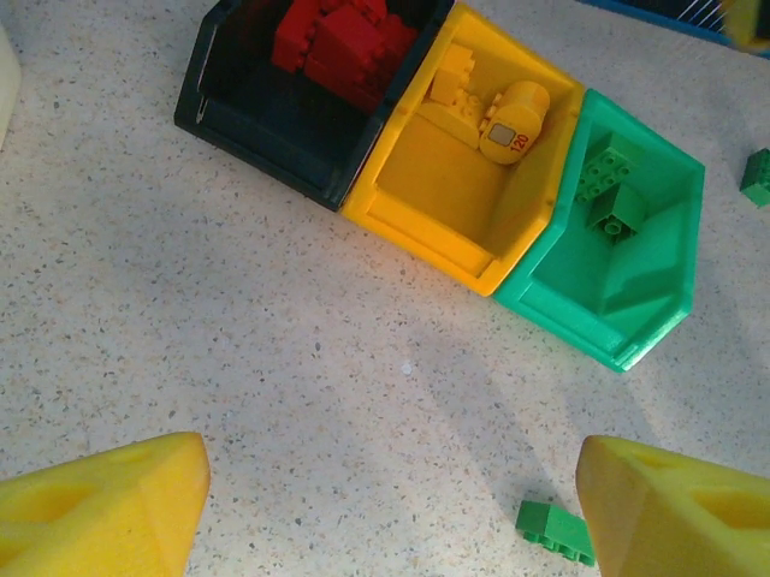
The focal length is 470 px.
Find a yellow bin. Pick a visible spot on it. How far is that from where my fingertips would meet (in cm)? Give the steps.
Where the fingertips would meet: pixel (391, 459), depth: about 9.3 cm
Yellow bin: pixel (466, 213), depth: about 37.9 cm
Forward = object depth - fingertip depth = 37.9 - 9.3 = 28.6 cm
Right of the fingertips: about 6.4 cm
Down from the fingertips: about -9.4 cm
Straight-line distance = sqrt(forward^2 + right^2 + down^2) = sqrt(28.6^2 + 6.4^2 + (-9.4)^2) = 30.8 cm
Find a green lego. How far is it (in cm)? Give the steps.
Pixel: (546, 525)
Opposite edges: (550, 549), (567, 512)
Span in pixels = sqrt((567 - 550)^2 + (549 - 512)^2) = 41 px
Physical span: about 2.5 cm
Depth = focal length * physical span / span in pixels = 470 * 2.5 / 41 = 28.7 cm
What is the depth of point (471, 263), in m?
0.327
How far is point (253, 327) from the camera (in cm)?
30.1
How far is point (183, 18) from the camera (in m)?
0.357
